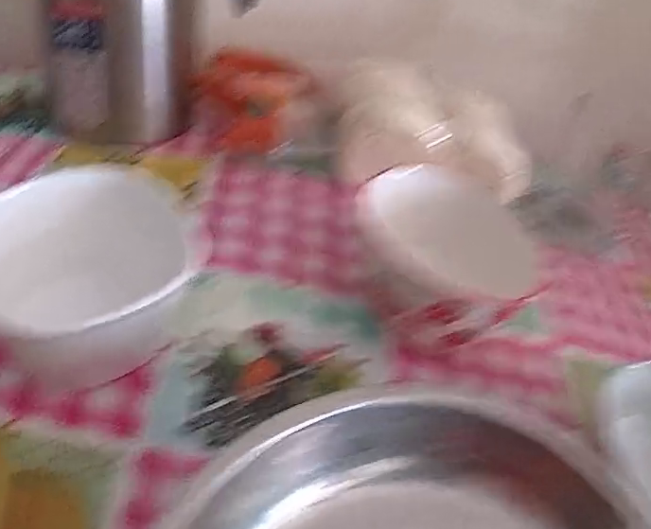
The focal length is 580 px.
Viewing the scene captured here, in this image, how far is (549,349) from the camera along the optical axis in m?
0.381

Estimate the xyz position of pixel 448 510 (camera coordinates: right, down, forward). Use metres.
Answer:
(0.057, 0.100, 0.230)

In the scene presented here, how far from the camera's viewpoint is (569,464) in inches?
9.20

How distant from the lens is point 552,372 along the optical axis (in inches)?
14.41

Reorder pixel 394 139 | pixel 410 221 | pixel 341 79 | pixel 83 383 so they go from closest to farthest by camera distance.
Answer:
pixel 83 383 < pixel 410 221 < pixel 394 139 < pixel 341 79

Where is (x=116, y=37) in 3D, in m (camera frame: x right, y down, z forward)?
(-0.136, -0.168, 0.375)

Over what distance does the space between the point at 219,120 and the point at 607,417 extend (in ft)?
1.138

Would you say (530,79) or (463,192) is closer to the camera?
(463,192)

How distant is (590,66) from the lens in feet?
1.835

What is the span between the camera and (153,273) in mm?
297

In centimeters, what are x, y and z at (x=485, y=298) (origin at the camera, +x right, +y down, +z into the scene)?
(8.5, 1.5, 29.8)

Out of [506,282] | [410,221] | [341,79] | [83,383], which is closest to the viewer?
[83,383]

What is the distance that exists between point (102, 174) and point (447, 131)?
260mm

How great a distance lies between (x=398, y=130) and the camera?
0.414 metres

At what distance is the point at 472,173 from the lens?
43.9 cm

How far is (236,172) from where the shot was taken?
17.11 inches

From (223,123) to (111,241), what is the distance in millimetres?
173

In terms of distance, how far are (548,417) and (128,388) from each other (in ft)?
0.822

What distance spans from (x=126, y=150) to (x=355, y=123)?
176 mm

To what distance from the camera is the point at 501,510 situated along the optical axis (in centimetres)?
23.1

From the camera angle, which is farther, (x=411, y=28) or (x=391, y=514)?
(x=411, y=28)

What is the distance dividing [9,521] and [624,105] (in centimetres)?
67.9

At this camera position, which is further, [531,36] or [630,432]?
[531,36]
